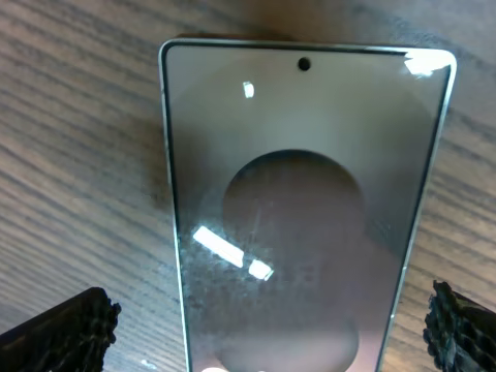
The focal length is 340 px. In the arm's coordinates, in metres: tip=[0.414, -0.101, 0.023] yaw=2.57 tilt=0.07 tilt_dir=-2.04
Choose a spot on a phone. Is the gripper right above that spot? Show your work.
Phone: pixel (304, 122)
Where the gripper would land: (271, 248)
Error right in the picture ≈ 0.011 m
Error up in the picture ≈ 0.046 m
Picture right, in the arm's axes = (cos(yaw), sin(yaw)) = (cos(2.57), sin(2.57)) = (-0.841, 0.541)
Picture up, in the arm's axes = (-sin(yaw), cos(yaw)) = (-0.541, -0.841)
Move = error right × picture right + error up × picture up = 0.011 × (-0.841, 0.541) + 0.046 × (-0.541, -0.841) = (-0.034, -0.033) m
Goal = tip + move = (0.414, -0.101) + (-0.034, -0.033) = (0.380, -0.134) m
Distance to move = √((-0.034)² + (-0.033)²) = 0.047 m
Lined up (within 0.02 m)? 0.047 ≥ 0.02, so no
